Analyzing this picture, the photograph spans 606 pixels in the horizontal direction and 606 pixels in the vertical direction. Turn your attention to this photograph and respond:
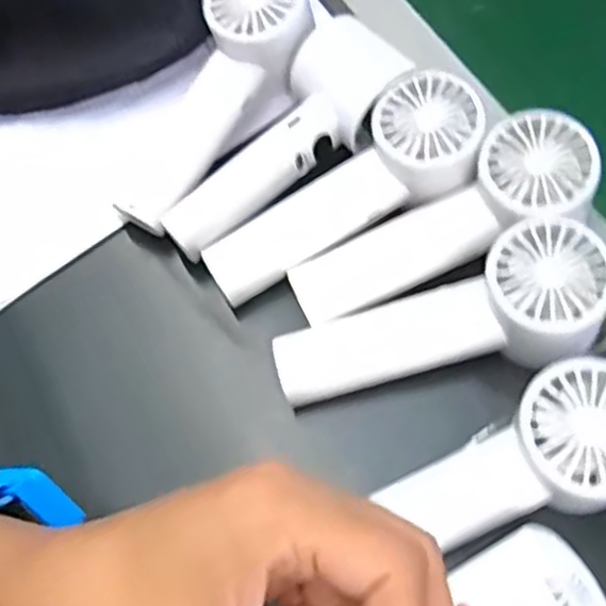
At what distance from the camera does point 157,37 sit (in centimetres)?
43.2

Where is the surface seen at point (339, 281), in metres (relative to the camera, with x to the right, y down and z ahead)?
(0.018, -0.011, 0.373)

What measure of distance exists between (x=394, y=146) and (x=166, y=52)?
0.16 metres

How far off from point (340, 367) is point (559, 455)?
105 millimetres

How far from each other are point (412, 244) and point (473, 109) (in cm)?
7.1

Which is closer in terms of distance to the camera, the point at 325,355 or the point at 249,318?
the point at 325,355

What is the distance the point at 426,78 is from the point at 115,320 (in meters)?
0.20

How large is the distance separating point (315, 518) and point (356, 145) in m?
0.24

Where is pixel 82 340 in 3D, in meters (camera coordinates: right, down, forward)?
(-0.116, 0.019, 0.405)

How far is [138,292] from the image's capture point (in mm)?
410

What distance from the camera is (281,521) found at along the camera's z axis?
0.19m

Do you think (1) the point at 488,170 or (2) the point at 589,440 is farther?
(1) the point at 488,170

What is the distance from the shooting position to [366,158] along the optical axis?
387mm

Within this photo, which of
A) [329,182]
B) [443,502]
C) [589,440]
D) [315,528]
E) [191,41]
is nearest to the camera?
[315,528]

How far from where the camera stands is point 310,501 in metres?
0.19

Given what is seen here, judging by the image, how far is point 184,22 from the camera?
43.1 cm

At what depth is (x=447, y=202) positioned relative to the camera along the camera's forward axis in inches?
14.68

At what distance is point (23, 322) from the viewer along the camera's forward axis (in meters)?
0.41

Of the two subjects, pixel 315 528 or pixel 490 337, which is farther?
pixel 490 337

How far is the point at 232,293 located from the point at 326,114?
0.10 meters

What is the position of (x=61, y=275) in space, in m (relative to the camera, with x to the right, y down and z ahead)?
(-0.129, -0.015, 0.409)

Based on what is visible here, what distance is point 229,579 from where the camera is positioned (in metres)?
0.19

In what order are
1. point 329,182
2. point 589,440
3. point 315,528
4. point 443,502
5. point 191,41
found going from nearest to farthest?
point 315,528, point 589,440, point 443,502, point 329,182, point 191,41
